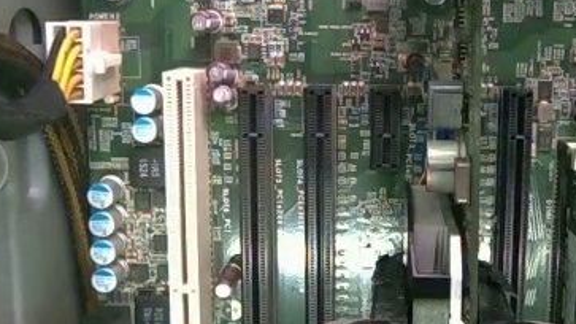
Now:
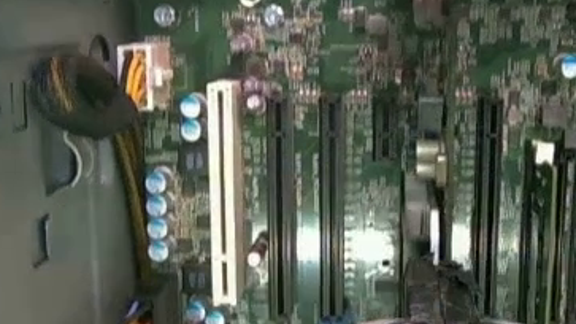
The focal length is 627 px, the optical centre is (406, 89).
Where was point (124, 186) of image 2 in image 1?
[63, 200]
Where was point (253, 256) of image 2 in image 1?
[222, 286]
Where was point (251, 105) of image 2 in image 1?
[219, 98]
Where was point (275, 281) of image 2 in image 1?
[250, 317]
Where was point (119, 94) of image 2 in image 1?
[43, 81]
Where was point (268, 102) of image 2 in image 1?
[241, 94]
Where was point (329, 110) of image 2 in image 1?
[316, 104]
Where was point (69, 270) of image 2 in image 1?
out of view
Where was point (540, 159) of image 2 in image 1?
out of view
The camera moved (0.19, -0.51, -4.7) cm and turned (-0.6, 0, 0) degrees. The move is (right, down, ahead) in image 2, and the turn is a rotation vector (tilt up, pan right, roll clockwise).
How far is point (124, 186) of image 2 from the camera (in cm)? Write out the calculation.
Match in image 1: (63, 200)
Lens distortion: small
Without the rotation = (63, 200) rotated by (0.6, 0, 0) degrees = (64, 193)
Disparity in x = 64 - 124 = -60 px
Pixels from centre = 64 - 406 = -342 px
Depth = (focal length * move right - pixels from centre * move ahead) / disparity = (627 * 0.19 - (-342) * (-4.7)) / (-60) = (119.13 - 1607.4) / (-60) = -1488.27 / (-60) = 24.8 cm
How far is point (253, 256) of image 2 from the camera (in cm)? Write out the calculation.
Match in image 1: (222, 286)
Lens distortion: small
Without the rotation = (222, 286) rotated by (0.6, 0, 0) degrees = (223, 279)
Disparity in x = 223 - 253 = -30 px
Pixels from centre = 223 - 406 = -183 px
Depth = (focal length * move right - pixels from centre * move ahead) / disparity = (627 * 0.19 - (-183) * (-4.7)) / (-30) = (119.13 - 860.1) / (-30) = -740.97 / (-30) = 24.7 cm
